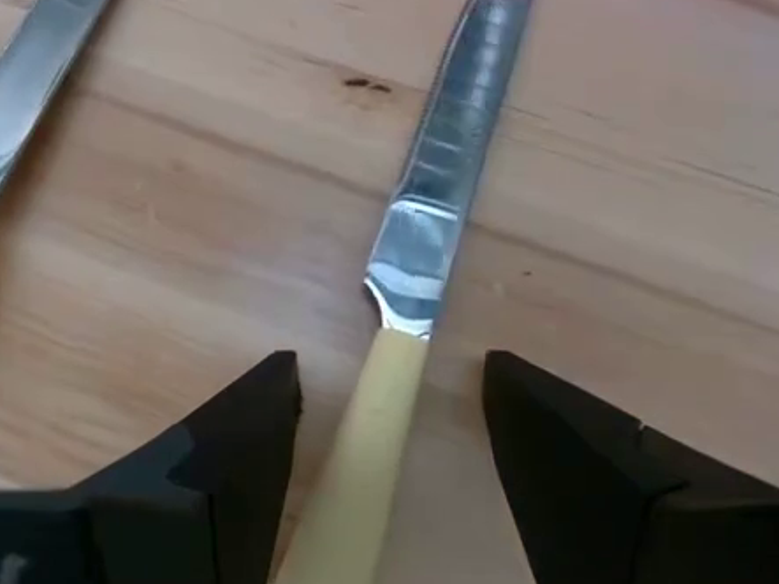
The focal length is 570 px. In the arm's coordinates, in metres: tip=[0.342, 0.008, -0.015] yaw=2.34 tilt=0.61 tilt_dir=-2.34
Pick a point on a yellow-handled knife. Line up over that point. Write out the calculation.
Yellow-handled knife: at (422, 248)
Going straight down, the gripper lands at: (393, 376)
Error right in the picture ≈ 0.005 m
Error up in the picture ≈ 0.024 m
Picture right, in the arm's axes = (cos(yaw), sin(yaw)) = (cos(2.34), sin(2.34)) = (-0.696, 0.718)
Picture up, in the arm's axes = (-sin(yaw), cos(yaw)) = (-0.718, -0.696)
Move = error right * picture right + error up * picture up = 0.005 * (-0.696, 0.718) + 0.024 * (-0.718, -0.696) = (-0.021, -0.013) m
Goal = tip + move = (0.342, 0.008) + (-0.021, -0.013) = (0.321, -0.005) m
Distance to move = sqrt((-0.021)^2 + (-0.013)^2) = 0.025 m
Lined up before the move (within 0.02 m)? 0.025 >= 0.02, so no
